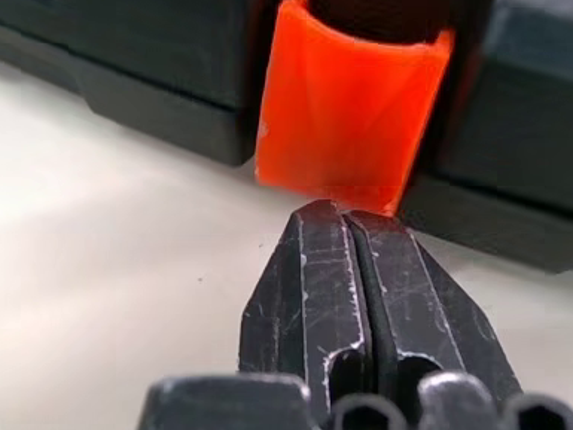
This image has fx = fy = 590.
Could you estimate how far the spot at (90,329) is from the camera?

roughly 12.2 centimeters

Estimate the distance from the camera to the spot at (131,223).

roughly 13.4 centimeters

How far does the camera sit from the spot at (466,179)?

roughly 10.4 centimeters

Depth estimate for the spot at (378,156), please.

roughly 10.0 centimeters

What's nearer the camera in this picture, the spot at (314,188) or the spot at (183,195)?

the spot at (314,188)

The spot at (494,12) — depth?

roughly 8.4 centimeters

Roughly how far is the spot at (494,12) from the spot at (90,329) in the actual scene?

roughly 9.6 centimeters

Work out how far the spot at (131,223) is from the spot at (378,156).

roughly 6.2 centimeters

